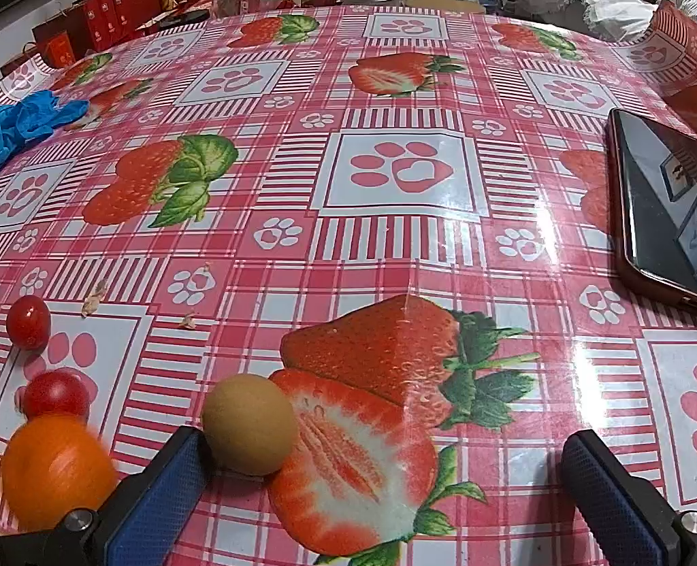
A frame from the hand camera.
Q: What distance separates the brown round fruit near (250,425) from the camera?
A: Approx. 9.7 centimeters
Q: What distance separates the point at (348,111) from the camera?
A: Approx. 23.6 centimeters
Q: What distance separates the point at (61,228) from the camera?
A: Approx. 19.2 centimeters
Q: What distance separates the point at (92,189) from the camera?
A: Approx. 21.1 centimeters
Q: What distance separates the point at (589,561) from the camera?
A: Approx. 8.2 centimeters
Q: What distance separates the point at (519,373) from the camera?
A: Approx. 12.3 centimeters
